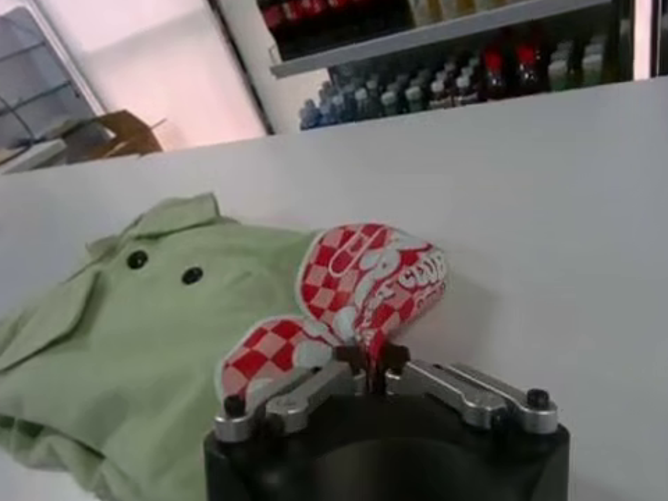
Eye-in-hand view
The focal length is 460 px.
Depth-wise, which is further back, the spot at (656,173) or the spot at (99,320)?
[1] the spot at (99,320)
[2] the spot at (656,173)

1

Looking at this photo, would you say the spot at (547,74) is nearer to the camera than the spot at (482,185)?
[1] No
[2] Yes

1

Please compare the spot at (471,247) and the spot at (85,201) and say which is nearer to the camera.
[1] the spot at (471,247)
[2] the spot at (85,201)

1

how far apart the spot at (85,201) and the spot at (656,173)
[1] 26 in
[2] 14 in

1

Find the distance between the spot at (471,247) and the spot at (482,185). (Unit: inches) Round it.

3 in

